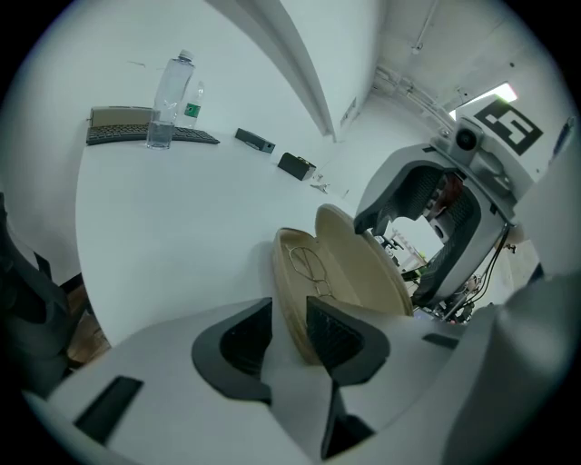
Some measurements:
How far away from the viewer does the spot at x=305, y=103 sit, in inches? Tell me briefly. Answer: It's 43.3 in away.
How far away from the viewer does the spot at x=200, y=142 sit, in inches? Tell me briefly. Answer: It's 14.8 in away.
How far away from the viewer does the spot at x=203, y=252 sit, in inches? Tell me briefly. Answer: It's 4.8 in away.
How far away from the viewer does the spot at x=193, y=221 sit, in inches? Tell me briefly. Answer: It's 5.6 in away.
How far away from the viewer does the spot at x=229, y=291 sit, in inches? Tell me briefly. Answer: It's 4.3 in away.
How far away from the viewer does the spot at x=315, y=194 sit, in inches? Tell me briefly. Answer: It's 21.5 in away.
